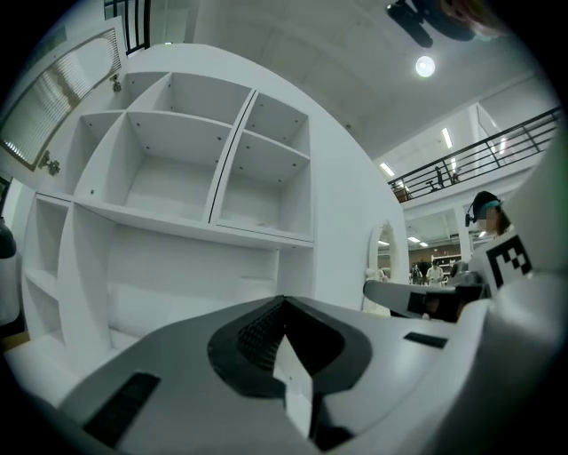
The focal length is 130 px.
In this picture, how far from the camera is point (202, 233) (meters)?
0.296m.

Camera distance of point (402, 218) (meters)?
1.480m.

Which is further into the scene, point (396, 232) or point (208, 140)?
Point (396, 232).

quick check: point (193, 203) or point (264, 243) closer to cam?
Point (264, 243).

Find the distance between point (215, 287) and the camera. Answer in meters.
0.427m.

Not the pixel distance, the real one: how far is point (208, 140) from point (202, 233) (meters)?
0.307m.

